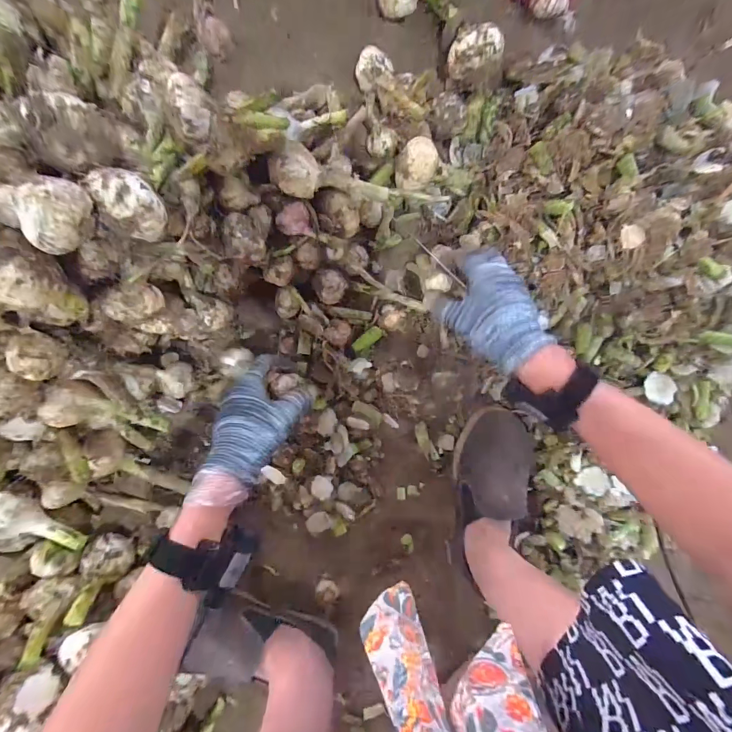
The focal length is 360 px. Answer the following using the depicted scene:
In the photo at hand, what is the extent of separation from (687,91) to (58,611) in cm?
92.5

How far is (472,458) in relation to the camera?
1.506ft

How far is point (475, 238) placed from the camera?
436 mm

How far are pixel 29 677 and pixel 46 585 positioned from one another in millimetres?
81

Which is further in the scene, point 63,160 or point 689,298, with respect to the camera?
point 689,298

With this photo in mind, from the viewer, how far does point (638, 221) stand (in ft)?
1.296

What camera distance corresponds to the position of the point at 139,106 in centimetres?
30.0

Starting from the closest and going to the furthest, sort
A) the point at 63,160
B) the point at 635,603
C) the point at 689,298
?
the point at 635,603 < the point at 63,160 < the point at 689,298

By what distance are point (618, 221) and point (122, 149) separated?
488 millimetres

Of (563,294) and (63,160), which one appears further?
(563,294)

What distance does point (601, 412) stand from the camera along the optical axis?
0.994 feet

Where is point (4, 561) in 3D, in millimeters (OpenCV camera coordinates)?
(-429, 231, 427)

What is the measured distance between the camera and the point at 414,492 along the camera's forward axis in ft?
1.625

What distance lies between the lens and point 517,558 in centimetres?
42.4

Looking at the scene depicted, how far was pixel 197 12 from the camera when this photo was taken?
1.215 feet

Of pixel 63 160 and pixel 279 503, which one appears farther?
pixel 279 503

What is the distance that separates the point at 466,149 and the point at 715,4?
1.278ft

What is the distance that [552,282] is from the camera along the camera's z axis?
413 mm

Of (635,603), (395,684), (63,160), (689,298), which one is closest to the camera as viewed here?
(635,603)

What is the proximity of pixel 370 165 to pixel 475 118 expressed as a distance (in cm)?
13.5

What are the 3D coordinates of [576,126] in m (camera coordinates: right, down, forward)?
(0.242, -0.276, 0.415)

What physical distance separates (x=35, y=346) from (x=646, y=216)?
611 millimetres

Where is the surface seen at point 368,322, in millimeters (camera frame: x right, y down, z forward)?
(4, -56, 462)
